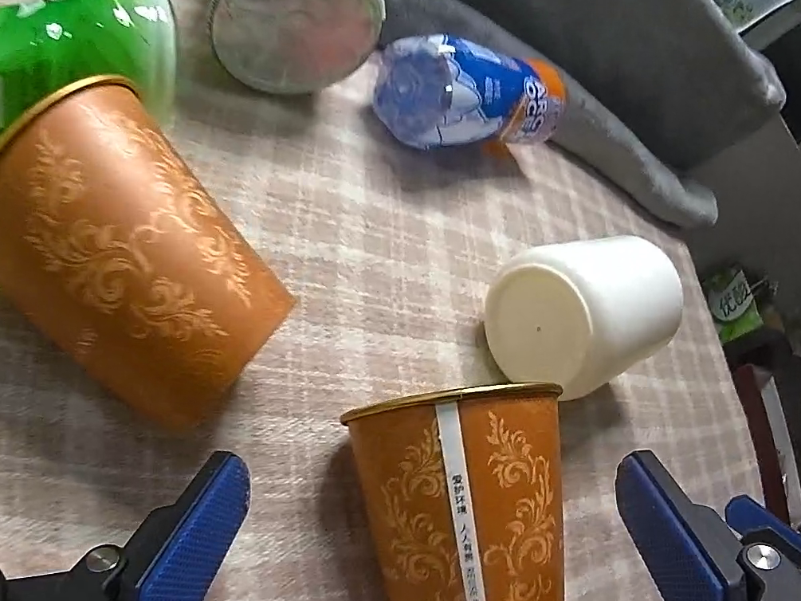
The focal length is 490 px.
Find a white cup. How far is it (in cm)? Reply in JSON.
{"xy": [573, 316], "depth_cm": 19.6}
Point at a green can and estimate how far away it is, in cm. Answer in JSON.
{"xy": [299, 3], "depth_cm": 17.8}
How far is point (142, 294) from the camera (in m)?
0.096
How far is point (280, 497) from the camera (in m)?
0.148
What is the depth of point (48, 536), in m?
0.096
